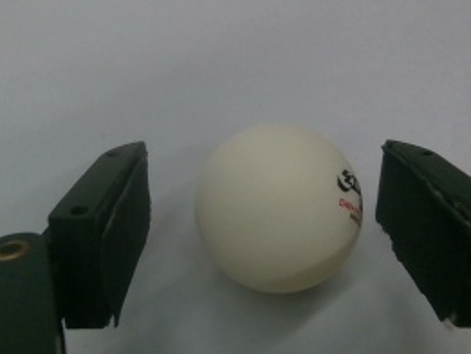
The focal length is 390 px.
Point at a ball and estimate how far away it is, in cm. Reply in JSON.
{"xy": [280, 206], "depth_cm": 7.9}
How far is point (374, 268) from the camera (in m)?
0.11
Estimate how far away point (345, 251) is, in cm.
8.6
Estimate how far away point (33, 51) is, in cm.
14.7
